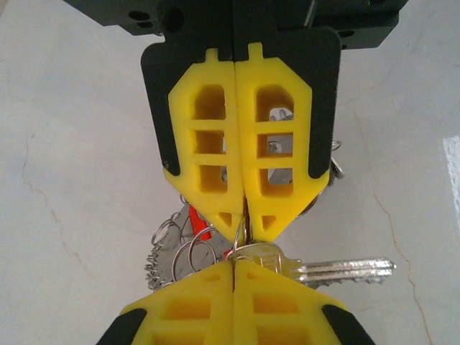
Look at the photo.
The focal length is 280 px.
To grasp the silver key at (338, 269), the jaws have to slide right.
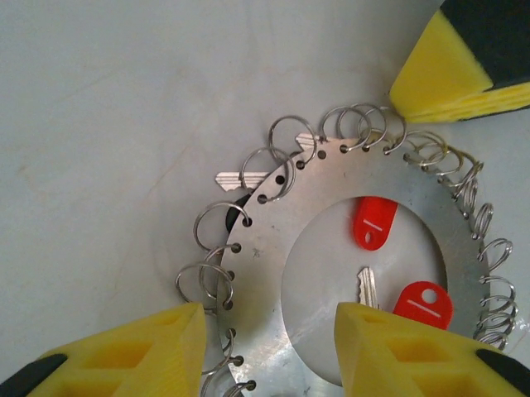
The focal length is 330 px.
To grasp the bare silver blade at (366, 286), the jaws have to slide right.
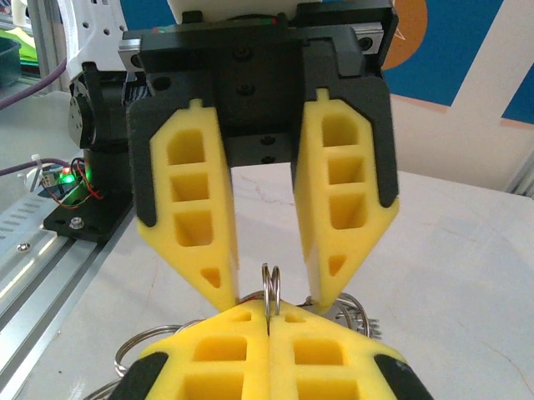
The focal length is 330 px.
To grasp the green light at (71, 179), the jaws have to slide left.
